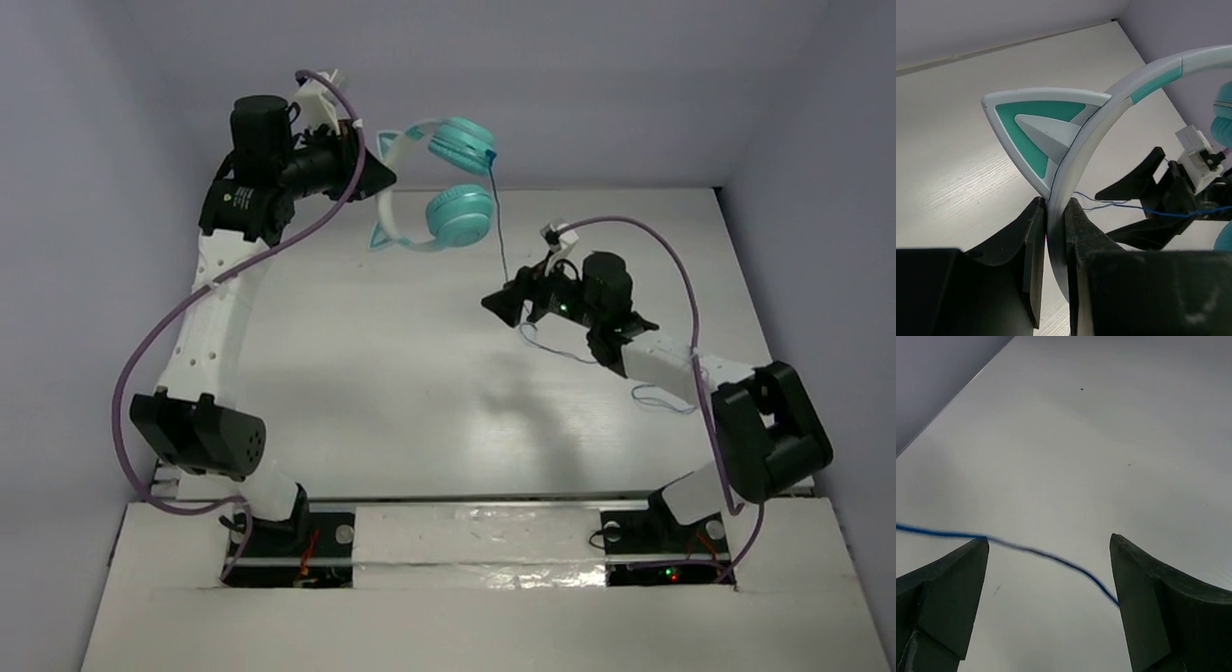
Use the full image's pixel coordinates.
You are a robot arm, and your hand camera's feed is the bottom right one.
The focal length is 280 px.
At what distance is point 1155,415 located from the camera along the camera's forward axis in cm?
36.5

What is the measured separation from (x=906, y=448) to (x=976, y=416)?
19.4cm

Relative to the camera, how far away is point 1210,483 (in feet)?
0.973

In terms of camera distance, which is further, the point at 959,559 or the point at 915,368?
the point at 915,368

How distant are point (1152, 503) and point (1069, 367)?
1.016 ft

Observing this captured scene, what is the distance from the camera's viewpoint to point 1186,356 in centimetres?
39.0

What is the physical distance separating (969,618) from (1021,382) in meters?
0.499

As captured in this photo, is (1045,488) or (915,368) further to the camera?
(915,368)

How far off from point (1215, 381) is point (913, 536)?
501 mm

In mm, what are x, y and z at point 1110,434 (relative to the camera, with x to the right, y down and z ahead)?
(64, -95, 381)

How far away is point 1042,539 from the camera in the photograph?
0.351 metres

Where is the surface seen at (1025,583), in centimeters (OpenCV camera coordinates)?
(-4.7, 9.5, 33.3)

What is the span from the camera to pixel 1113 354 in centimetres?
45.4

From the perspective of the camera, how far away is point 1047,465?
40.3 centimetres

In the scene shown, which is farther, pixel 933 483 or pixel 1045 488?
pixel 933 483

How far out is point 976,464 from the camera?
47.2 cm

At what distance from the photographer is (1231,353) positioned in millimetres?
362
